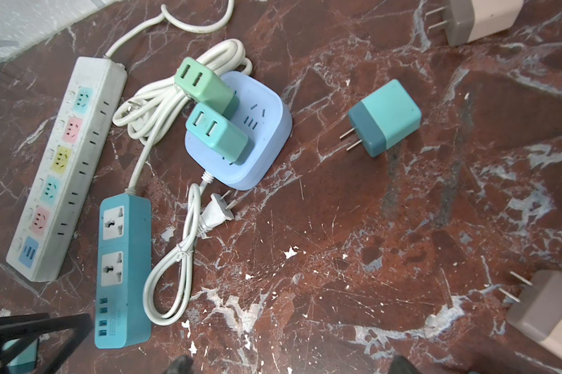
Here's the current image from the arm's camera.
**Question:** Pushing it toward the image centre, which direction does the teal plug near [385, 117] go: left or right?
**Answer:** left

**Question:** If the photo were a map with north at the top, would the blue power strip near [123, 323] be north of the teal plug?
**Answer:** no

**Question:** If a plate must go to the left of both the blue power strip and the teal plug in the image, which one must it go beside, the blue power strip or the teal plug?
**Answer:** the blue power strip

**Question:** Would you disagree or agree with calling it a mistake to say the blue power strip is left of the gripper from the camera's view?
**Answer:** disagree

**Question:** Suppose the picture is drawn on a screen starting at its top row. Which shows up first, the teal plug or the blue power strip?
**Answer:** the teal plug

